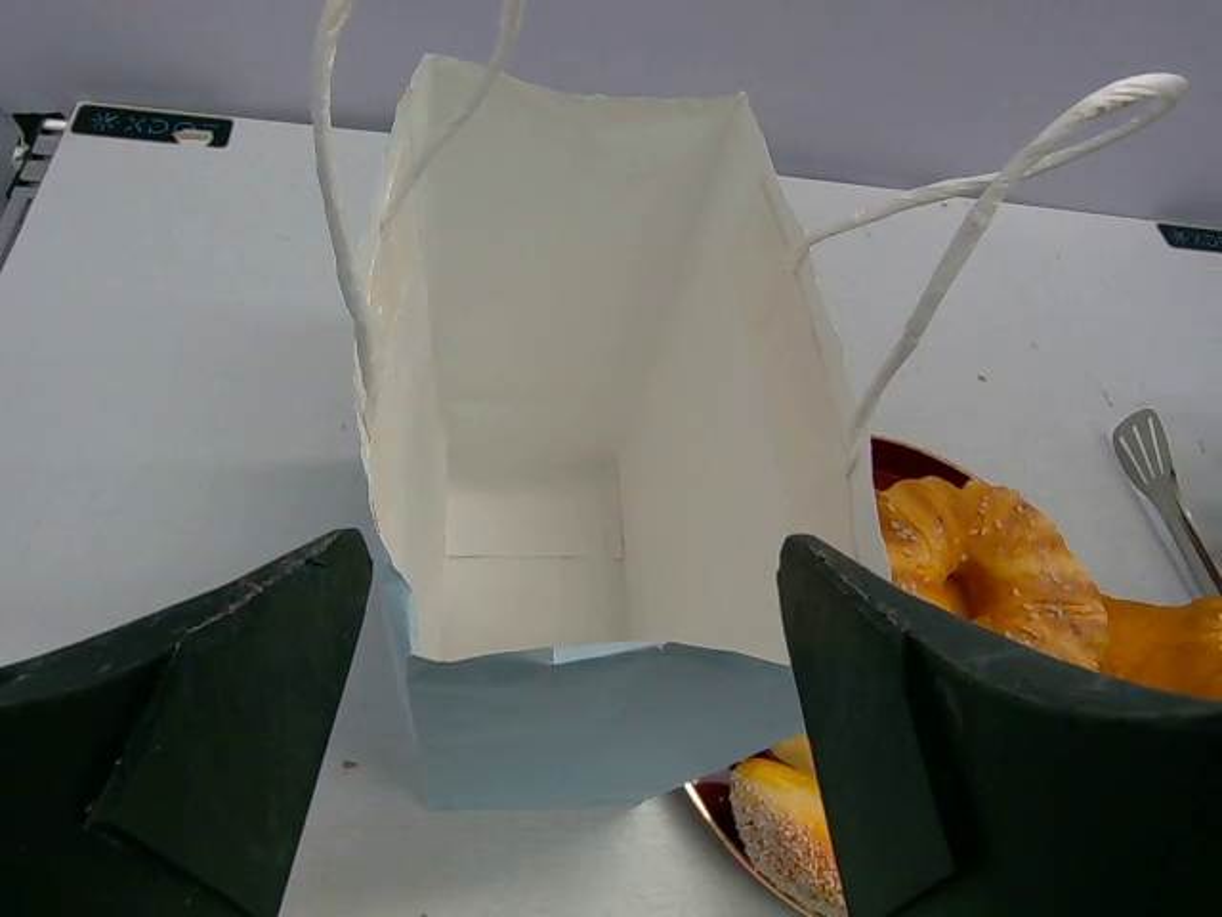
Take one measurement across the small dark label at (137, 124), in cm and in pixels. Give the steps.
True size ≈ 11.2 cm
Opposite edges: (76, 118), (230, 133)
Size in pixels = √((230 − 76)² + (133 − 118)²) = 155 px
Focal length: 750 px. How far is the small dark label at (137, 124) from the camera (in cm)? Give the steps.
Depth = focal length × true size / size in pixels = 750 × 11.2 / 155 = 54.2 cm
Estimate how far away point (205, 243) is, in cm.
53.1
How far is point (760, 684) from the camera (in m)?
0.180
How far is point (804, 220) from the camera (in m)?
0.653
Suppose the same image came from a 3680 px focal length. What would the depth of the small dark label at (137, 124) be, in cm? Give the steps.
Depth = focal length × true size / size in pixels = 3680 × 11.2 / 155 = 265.9 cm
